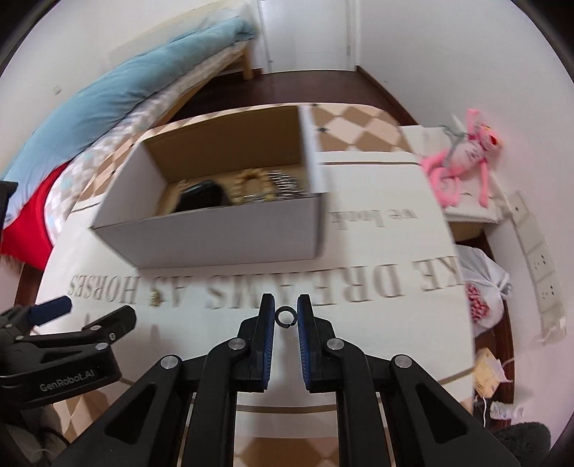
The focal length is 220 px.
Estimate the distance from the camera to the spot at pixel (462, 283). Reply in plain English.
About 14.6cm from the camera.
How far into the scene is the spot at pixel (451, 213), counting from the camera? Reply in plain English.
Somewhere near 46.9cm.
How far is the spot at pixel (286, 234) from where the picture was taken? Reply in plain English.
14.3cm, roughly.
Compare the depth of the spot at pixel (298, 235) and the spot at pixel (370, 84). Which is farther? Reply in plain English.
The spot at pixel (370, 84), by depth.
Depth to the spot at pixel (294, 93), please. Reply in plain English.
Roughly 138.8cm.
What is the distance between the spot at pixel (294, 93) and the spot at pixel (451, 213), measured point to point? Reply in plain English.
About 144.8cm.
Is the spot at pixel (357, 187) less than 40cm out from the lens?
yes
